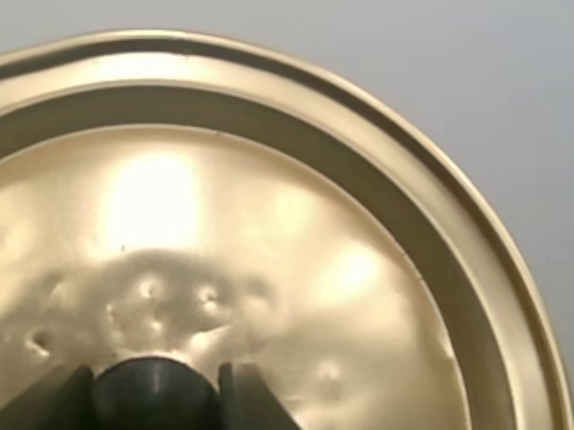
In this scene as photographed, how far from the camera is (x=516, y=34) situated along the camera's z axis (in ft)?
1.12

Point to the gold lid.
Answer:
(132, 228)

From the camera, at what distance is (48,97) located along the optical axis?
144 mm

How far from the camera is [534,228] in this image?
34.8 centimetres

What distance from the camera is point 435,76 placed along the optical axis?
336 millimetres

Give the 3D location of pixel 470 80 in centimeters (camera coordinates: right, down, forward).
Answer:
(8.8, -6.5, 33.9)

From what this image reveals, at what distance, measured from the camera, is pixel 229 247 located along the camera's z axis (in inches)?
5.78

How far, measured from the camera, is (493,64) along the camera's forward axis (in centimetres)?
34.0

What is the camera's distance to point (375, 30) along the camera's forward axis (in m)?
0.33

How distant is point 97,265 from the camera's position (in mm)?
142

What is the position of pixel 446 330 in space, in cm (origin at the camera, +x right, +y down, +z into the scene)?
(3.4, 2.5, 15.1)
